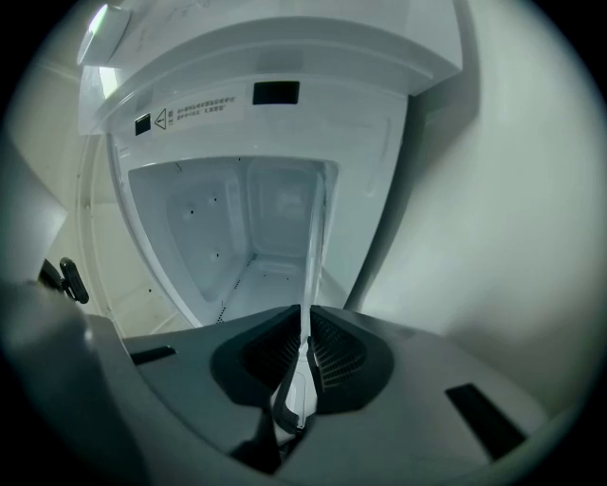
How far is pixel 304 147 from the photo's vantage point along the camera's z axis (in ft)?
0.20

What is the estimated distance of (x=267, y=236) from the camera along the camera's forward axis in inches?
15.67

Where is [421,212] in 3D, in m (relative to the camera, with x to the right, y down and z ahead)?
(0.065, -0.015, 0.066)

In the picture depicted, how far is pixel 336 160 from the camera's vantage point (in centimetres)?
6.4

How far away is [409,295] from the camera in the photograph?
0.07 m

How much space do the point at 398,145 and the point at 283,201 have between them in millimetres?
306

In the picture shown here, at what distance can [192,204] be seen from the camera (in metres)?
0.18

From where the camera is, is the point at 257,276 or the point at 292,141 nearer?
the point at 292,141

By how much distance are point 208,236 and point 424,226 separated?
300mm

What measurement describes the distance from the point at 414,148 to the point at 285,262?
1.293 ft

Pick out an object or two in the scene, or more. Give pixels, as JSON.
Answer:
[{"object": "microwave", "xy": [322, 52]}, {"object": "warning-triangle label", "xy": [194, 111]}]

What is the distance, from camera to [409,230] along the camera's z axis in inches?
3.01

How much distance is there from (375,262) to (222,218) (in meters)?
0.29

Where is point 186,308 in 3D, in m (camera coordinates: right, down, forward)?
(-0.178, 0.104, 0.165)

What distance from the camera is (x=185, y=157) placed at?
0.06 meters

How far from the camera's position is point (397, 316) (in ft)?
0.24

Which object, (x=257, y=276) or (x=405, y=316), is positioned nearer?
(x=405, y=316)

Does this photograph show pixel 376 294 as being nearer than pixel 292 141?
No
